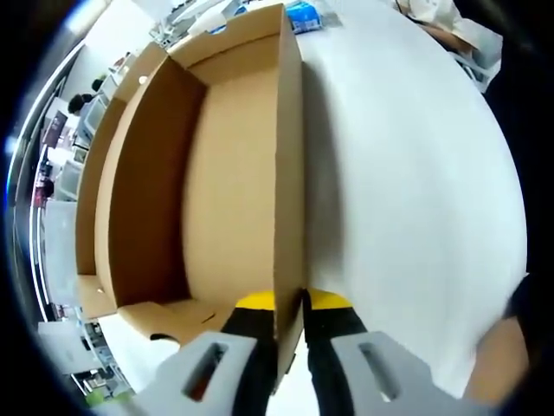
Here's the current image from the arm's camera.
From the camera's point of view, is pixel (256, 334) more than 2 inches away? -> yes
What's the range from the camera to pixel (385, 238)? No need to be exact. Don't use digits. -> five inches
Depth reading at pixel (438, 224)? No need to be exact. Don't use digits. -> five inches
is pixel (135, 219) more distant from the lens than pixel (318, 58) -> no
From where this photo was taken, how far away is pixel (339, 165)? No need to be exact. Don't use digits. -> six inches
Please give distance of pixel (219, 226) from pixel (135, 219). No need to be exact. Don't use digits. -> four inches
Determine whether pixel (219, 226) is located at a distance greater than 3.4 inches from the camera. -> yes
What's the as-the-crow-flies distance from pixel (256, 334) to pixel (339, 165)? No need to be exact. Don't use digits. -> six inches
